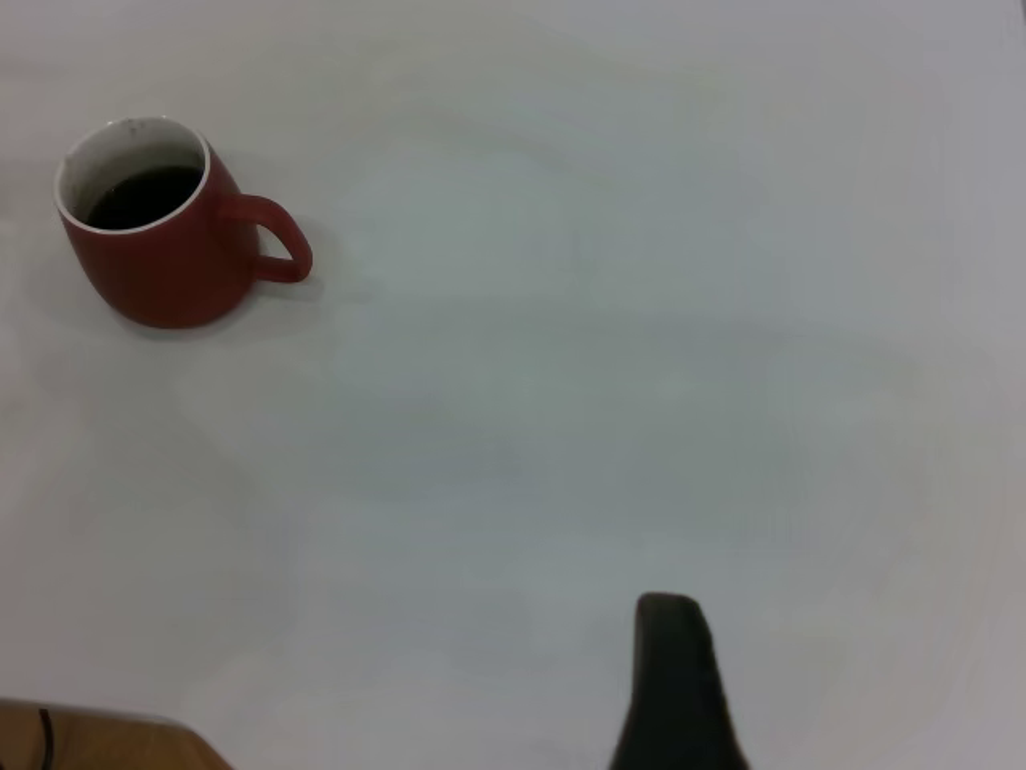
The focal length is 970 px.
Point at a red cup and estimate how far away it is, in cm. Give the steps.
Pixel: (180, 271)
Edge pixels: (134, 120), (221, 314)
Apparent size = √((221 - 134)² + (314 - 120)²) = 213 px
Physical size ≈ 11.3 cm
Depth = focal length · physical size / apparent size = 970 · 11.3 / 213 = 51.5 cm
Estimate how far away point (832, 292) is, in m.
0.577
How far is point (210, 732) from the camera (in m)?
0.459
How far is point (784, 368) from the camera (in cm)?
55.2
